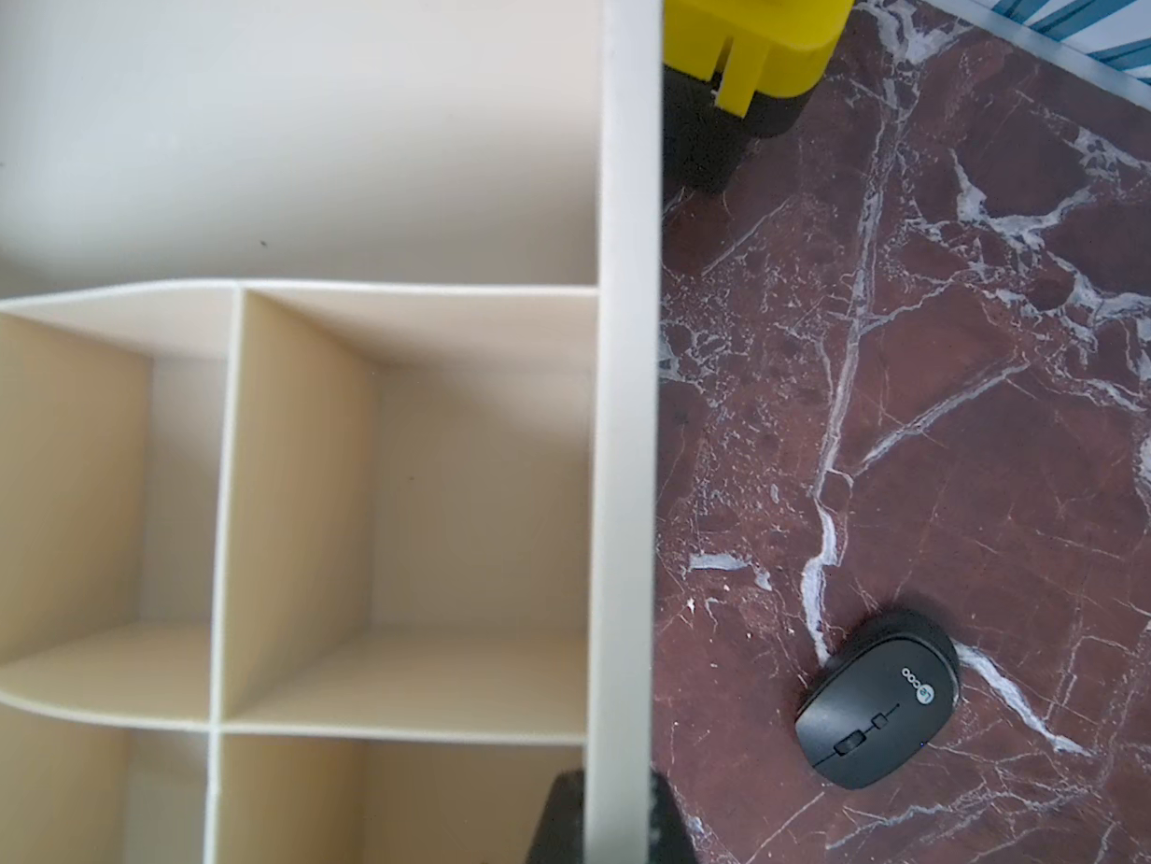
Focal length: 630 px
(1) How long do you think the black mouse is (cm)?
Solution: About 10 centimeters.
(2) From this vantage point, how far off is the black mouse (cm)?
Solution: The black mouse sits about 33 centimeters away.
